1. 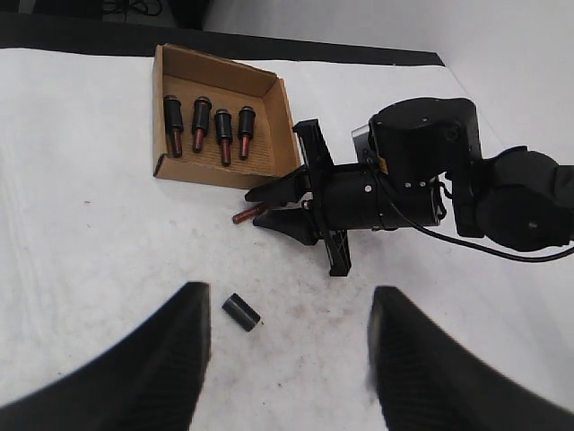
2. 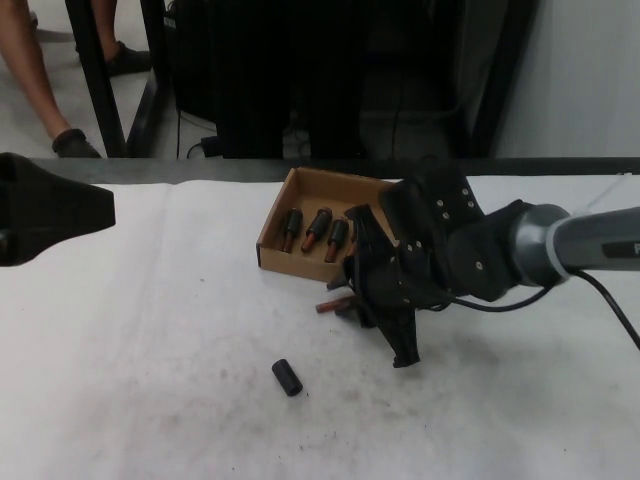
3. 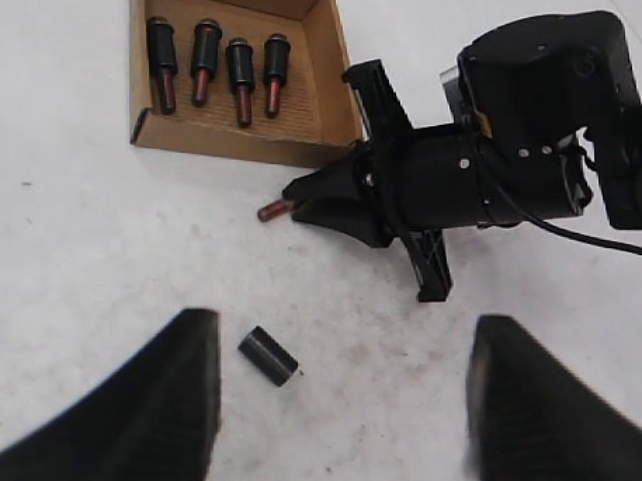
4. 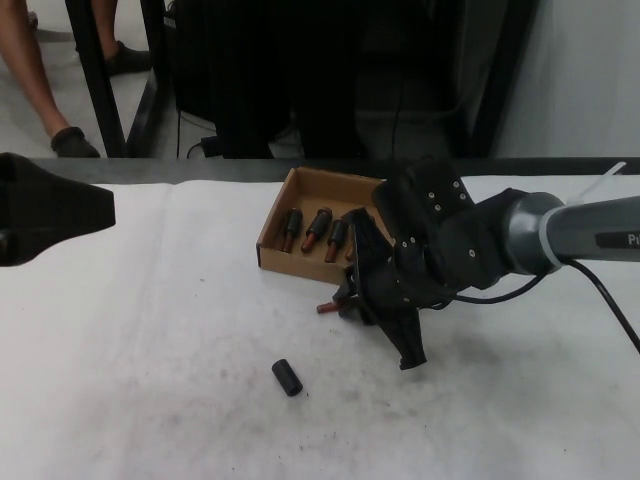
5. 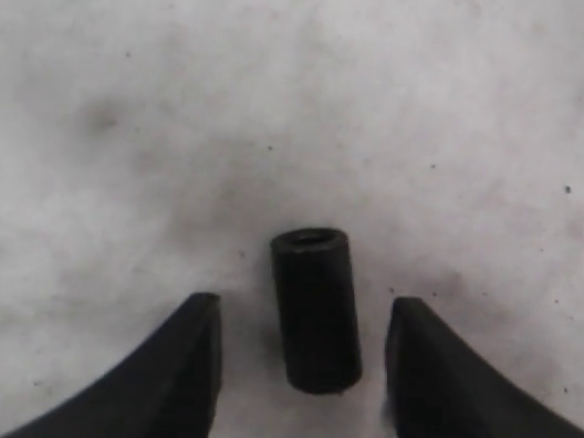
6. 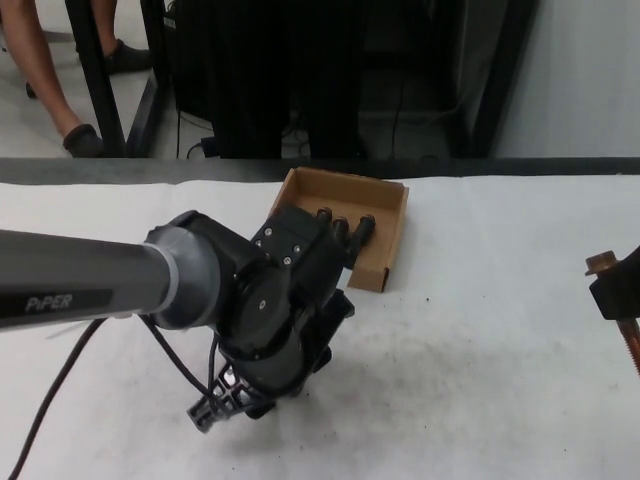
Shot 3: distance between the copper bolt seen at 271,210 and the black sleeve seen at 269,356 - 10.2 centimeters
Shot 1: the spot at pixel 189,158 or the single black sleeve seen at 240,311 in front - The single black sleeve seen at 240,311
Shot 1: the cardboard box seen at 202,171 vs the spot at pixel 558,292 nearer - The cardboard box seen at 202,171
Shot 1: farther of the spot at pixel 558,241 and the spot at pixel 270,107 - The spot at pixel 270,107
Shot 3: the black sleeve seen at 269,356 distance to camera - 40.5 centimeters
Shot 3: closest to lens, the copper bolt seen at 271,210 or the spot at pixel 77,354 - The spot at pixel 77,354
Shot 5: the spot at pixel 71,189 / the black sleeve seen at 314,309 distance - 5.5 centimeters
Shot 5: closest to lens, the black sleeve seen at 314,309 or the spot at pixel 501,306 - The black sleeve seen at 314,309
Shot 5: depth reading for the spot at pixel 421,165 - 13.2 centimeters
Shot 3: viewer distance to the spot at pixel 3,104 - 42.1 centimeters
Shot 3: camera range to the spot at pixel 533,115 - 34.6 centimeters
